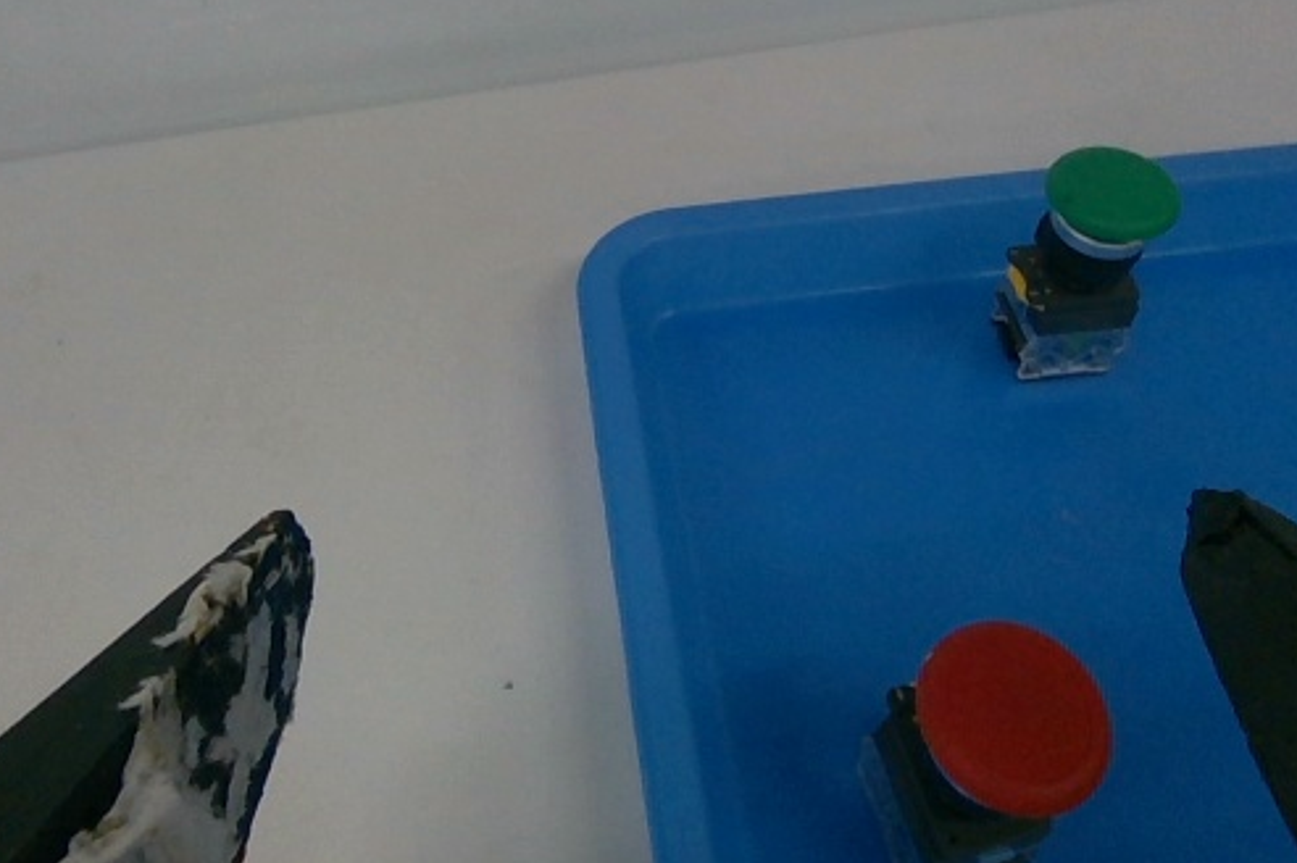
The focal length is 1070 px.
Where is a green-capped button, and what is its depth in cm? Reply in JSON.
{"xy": [1116, 198], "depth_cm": 30.7}
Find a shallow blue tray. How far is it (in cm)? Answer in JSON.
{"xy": [840, 482], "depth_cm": 32.9}
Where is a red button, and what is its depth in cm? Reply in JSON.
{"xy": [1011, 711], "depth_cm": 20.8}
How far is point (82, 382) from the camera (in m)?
0.361
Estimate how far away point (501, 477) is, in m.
0.333
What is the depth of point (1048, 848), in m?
0.255
